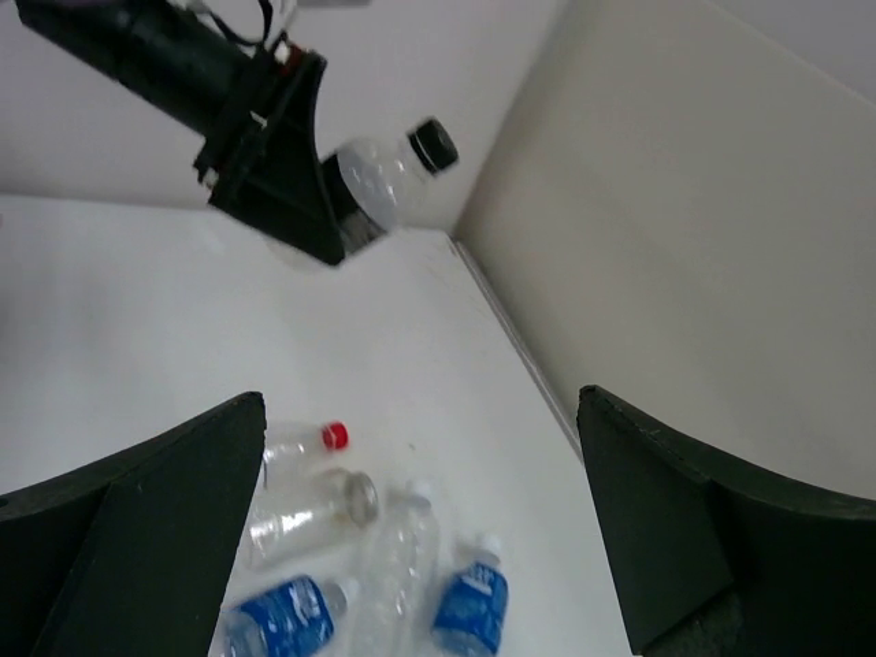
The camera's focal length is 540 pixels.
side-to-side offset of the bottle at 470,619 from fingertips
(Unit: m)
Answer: 0.033 to the right
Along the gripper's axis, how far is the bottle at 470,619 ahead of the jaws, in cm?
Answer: 3.4
